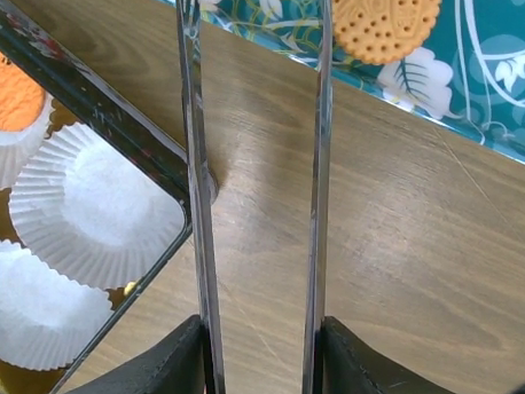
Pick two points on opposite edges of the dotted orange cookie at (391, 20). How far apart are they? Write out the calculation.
True size ~ 4.3 cm
Edges: (332, 20), (436, 20)
Size in the image = 436 - 332 = 104 px
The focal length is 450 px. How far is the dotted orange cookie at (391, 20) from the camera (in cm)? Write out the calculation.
Depth = focal length * true size / size in the image = 450 * 4.3 / 104 = 18.6 cm
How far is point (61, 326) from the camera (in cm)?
27.3
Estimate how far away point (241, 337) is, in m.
0.274
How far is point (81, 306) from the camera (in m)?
0.266
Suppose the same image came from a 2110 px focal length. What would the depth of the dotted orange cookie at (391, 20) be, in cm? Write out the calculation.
Depth = focal length * true size / size in the image = 2110 * 4.3 / 104 = 87.2 cm
